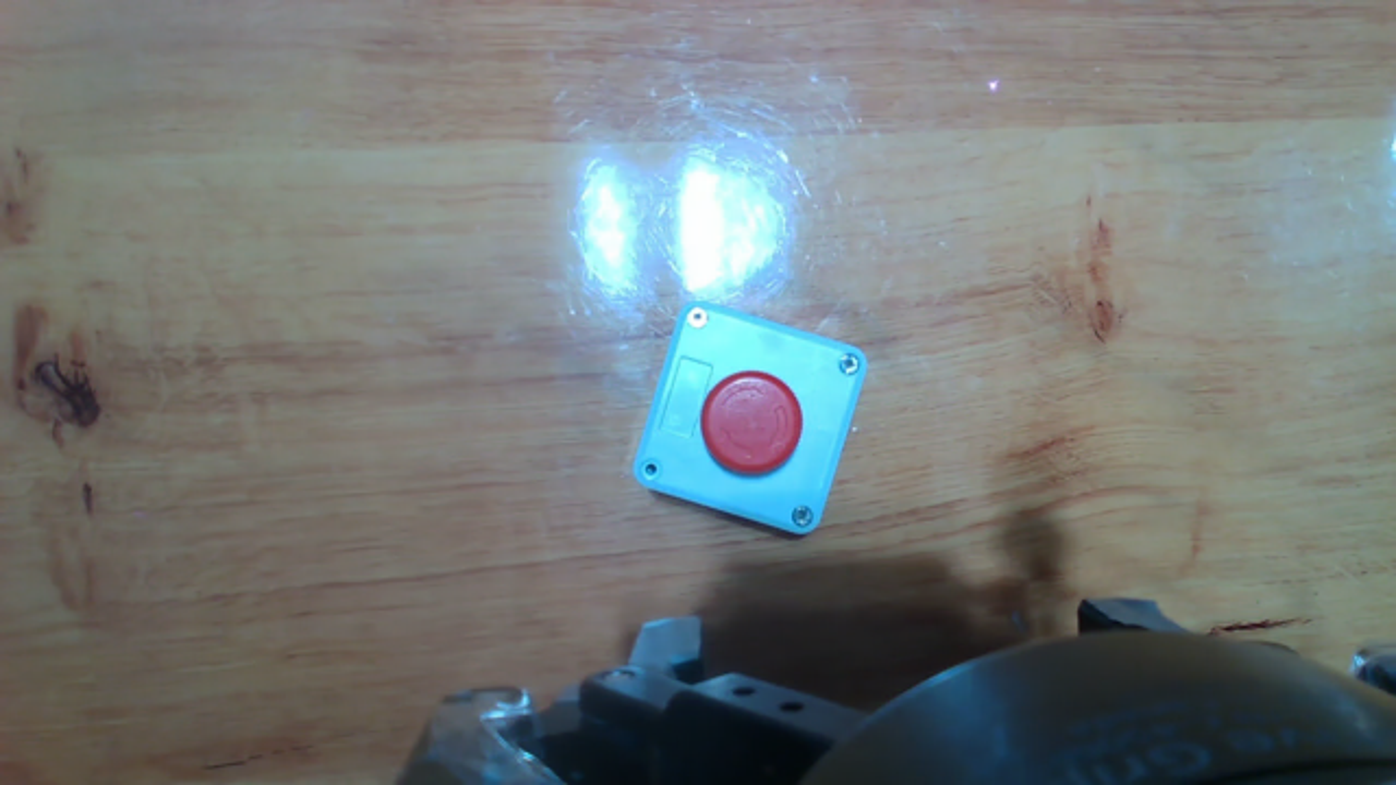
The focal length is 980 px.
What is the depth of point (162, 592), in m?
0.431
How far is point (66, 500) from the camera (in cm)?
43.0
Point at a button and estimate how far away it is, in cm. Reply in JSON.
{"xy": [753, 421], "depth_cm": 34.1}
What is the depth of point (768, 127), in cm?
42.6
